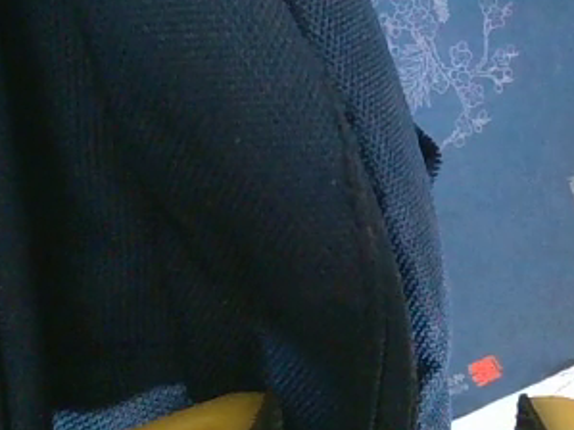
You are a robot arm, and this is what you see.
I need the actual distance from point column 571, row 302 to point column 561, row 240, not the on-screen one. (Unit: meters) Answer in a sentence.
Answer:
The actual distance between point column 571, row 302 and point column 561, row 240 is close to 0.015 m.
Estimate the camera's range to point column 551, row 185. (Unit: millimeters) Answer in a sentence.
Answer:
The z-distance from the camera to point column 551, row 185 is 178 mm.
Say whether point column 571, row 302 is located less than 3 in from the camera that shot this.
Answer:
No
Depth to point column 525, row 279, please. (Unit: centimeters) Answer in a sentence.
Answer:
Along the camera's viewing axis, point column 525, row 279 is 17.6 cm out.
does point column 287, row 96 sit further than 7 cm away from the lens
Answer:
Yes
